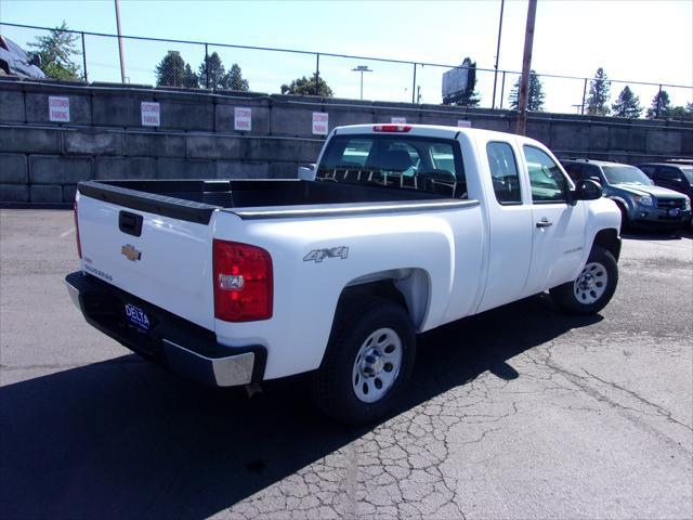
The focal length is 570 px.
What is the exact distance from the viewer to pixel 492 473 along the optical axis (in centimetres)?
338

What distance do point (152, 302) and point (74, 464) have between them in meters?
1.01

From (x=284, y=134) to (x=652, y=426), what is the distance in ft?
42.3

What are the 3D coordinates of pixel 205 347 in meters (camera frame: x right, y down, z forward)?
(-0.74, 0.46, 2.99)

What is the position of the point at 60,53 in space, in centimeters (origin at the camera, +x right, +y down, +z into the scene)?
(-1066, -767, 2120)

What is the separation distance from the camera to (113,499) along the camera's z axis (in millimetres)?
2965

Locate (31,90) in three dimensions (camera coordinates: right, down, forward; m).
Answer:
(-7.39, -3.98, 13.39)

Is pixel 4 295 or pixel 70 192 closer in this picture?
pixel 4 295

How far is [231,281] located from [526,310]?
191 inches

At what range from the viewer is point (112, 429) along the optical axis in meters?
3.67

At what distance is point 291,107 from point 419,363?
38.6 ft

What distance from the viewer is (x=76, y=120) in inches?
543

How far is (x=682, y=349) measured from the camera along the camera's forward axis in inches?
228

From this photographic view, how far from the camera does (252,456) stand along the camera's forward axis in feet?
11.4

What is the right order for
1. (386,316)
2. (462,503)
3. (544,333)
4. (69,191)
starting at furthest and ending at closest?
(69,191) > (544,333) > (386,316) > (462,503)

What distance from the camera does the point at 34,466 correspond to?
3232 mm

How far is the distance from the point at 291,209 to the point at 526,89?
13.7 metres

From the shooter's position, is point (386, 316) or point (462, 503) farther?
point (386, 316)

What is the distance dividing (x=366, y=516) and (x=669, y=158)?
21.6 metres

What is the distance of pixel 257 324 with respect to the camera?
9.77ft

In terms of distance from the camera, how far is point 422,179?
4.88 m

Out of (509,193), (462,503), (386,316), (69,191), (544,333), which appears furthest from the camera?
(69,191)

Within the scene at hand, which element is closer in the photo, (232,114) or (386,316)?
(386,316)
